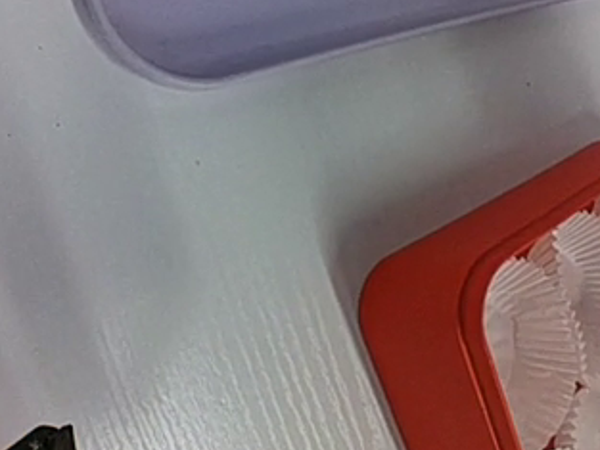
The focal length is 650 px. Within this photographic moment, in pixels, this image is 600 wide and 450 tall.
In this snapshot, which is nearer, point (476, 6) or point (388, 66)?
point (388, 66)

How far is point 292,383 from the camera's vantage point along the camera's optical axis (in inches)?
8.45

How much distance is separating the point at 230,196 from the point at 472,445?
0.369 feet

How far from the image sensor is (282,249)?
216 millimetres

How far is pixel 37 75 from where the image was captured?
18.0cm

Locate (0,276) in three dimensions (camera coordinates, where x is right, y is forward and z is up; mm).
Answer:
(-84, 172, -16)

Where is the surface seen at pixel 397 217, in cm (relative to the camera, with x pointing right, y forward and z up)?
(3.6, 24.0, 0.3)

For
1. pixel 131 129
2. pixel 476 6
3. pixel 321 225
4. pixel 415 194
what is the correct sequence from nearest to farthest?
1. pixel 131 129
2. pixel 321 225
3. pixel 415 194
4. pixel 476 6

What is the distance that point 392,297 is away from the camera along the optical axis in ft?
0.703

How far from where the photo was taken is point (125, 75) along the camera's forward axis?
19.3cm

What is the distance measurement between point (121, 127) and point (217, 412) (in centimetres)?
9.3

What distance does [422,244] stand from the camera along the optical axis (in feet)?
0.755

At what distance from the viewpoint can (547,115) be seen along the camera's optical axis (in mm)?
287

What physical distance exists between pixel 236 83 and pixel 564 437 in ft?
0.645

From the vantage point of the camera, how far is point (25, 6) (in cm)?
17.8

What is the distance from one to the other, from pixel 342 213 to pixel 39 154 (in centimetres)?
10.4

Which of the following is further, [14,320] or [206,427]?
[206,427]

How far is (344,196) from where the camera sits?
0.230 meters

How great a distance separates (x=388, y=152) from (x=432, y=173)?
0.022 m

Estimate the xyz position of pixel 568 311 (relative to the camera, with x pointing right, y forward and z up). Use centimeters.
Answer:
(10.3, 23.7, -3.5)

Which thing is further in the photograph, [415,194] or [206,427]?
[415,194]

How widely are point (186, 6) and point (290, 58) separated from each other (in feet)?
0.133

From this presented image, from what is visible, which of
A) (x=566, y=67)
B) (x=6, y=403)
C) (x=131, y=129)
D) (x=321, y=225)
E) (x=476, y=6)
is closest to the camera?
(x=6, y=403)
